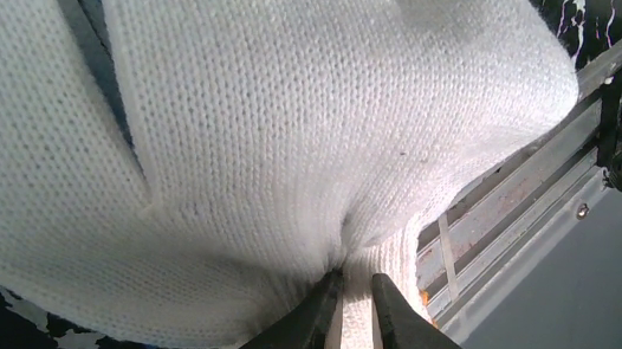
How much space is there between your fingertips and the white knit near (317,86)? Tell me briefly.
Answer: I estimate 3.1 inches.
